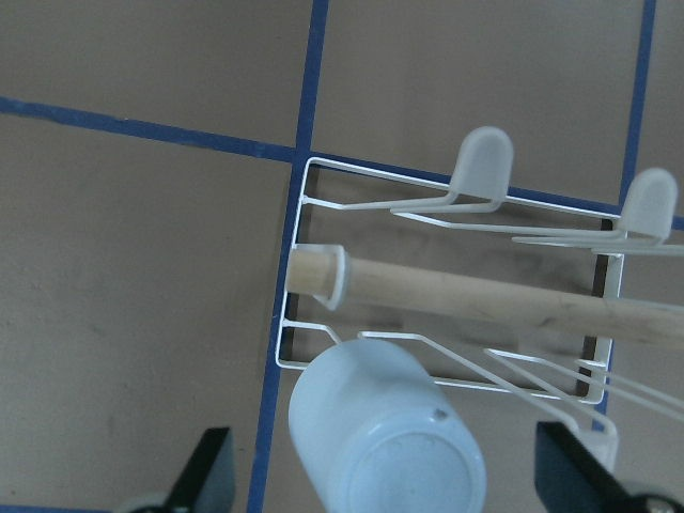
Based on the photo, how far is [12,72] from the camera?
0.943 ft

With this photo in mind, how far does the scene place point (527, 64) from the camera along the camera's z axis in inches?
13.42

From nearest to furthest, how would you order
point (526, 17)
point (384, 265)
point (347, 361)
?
point (384, 265), point (347, 361), point (526, 17)

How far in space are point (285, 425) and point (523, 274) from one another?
189 millimetres

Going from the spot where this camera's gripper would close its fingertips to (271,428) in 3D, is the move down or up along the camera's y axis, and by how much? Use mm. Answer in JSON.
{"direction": "down", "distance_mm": 52}

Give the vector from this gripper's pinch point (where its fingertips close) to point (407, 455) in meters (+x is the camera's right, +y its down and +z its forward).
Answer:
(0.009, 0.009, 0.006)

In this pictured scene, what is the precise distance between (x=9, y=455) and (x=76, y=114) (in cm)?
20.6

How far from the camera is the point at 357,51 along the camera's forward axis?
32.1cm

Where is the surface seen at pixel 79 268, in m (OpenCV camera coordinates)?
(-0.158, 0.007, 0.297)

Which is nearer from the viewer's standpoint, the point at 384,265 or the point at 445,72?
the point at 384,265

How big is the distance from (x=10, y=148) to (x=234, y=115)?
13.1 centimetres

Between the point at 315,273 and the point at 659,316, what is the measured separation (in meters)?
0.117

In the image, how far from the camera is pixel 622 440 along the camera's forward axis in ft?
1.176

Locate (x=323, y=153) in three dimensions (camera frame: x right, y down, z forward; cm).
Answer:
(-1.3, -6.6, 31.9)

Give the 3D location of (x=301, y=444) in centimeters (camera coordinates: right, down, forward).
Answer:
(-1.8, 8.0, 21.3)

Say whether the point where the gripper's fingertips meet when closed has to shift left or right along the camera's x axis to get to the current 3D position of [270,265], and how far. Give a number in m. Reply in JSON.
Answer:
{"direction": "left", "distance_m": 0.058}

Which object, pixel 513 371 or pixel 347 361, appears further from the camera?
pixel 513 371

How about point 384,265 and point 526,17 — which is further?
point 526,17

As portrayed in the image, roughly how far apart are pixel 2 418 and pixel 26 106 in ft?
0.604

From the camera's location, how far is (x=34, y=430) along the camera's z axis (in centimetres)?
29.4

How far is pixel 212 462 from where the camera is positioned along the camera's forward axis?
0.124m

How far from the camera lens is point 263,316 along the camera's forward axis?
31.5 cm

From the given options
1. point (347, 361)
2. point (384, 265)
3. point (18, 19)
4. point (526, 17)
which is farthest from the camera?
point (526, 17)

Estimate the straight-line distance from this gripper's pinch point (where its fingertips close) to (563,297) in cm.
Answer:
7.4

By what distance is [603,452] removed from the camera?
189mm

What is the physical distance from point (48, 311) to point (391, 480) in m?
0.234

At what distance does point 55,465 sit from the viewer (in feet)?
0.972
